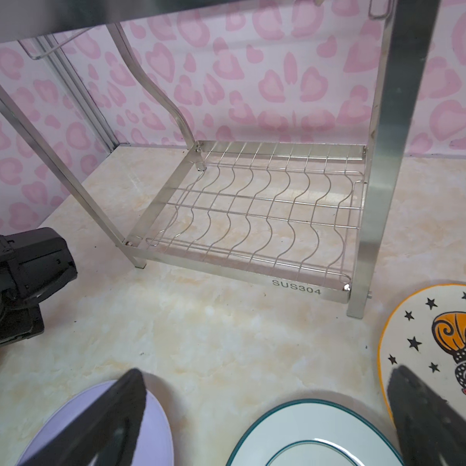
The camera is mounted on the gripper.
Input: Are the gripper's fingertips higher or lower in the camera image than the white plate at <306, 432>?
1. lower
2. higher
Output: 2
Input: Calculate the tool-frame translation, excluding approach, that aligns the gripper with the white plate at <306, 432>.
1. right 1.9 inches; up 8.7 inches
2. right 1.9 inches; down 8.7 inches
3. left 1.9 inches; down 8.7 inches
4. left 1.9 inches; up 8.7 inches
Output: 2
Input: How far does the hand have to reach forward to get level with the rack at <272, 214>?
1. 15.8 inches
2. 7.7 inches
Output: 1
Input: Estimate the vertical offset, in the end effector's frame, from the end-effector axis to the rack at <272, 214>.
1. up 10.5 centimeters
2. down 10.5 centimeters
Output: 2
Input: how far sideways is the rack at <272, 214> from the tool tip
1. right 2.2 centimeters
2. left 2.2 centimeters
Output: 1
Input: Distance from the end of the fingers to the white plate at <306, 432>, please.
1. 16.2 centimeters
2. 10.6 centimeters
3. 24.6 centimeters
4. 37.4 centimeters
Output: 3
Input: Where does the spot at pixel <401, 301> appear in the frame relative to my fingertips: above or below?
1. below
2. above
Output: 2
